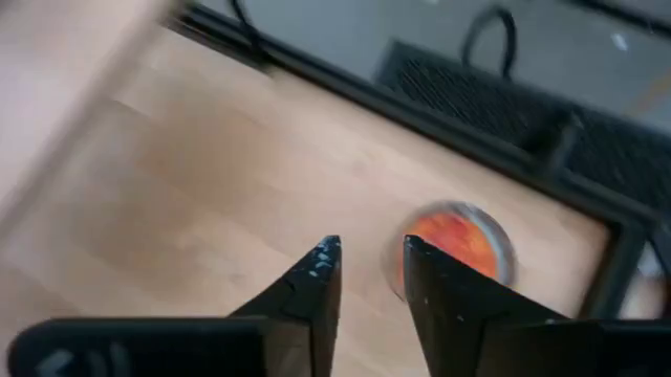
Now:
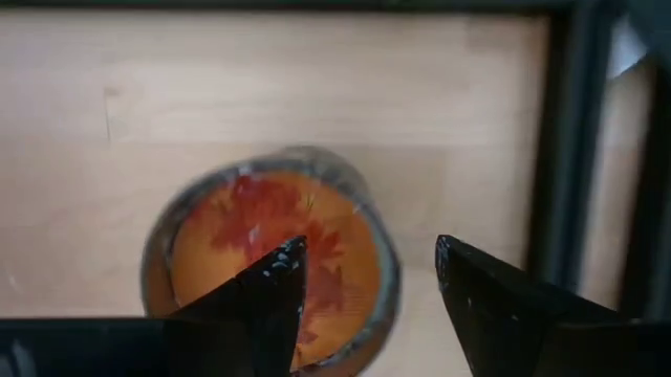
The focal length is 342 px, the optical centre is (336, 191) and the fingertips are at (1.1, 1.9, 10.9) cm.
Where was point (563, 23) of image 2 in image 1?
[616, 234]
